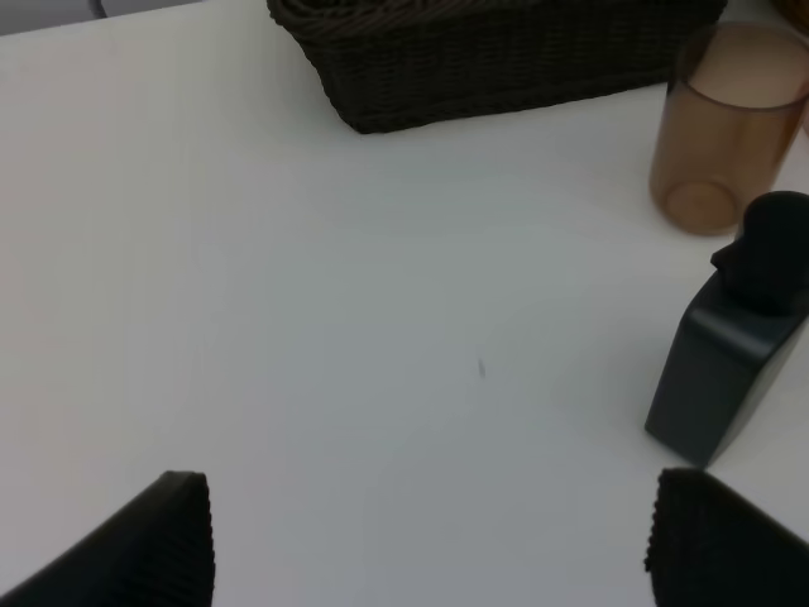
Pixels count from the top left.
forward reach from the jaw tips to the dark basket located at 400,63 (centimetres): 36.2
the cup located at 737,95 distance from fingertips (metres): 0.362
